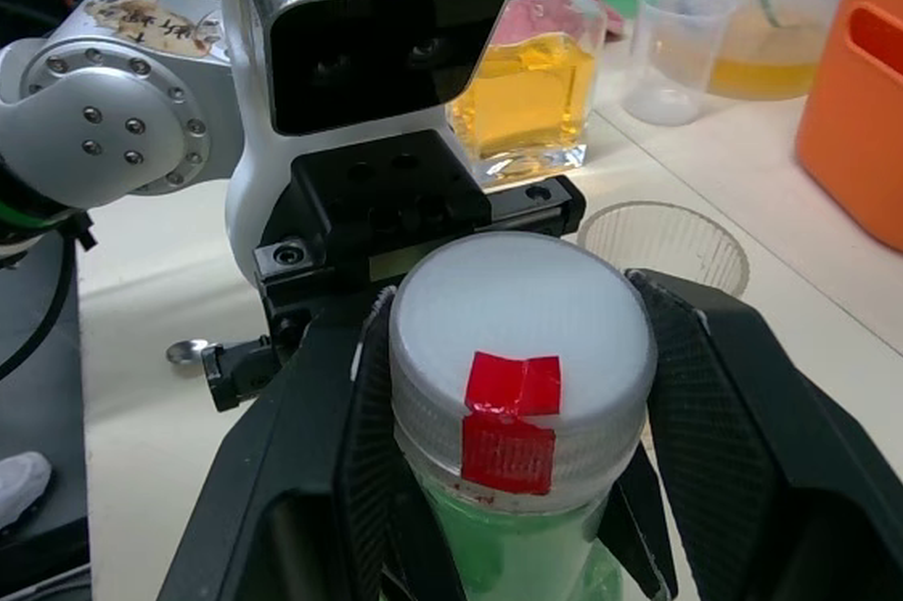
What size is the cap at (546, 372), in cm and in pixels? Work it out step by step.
Real size ≈ 3.3 cm
Edges: (392, 372), (653, 372)
Size in pixels = 653 − 392 = 261 px
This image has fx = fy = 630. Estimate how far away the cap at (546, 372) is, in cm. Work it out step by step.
Depth = focal length × real size / size in pixels = 630 × 3.3 / 261 = 8.0 cm
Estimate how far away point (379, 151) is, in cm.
13.5
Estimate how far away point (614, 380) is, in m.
0.077
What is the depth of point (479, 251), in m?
0.100
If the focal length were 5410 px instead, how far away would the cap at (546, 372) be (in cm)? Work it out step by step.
Depth = focal length × real size / size in pixels = 5410 × 3.3 / 261 = 68.4 cm
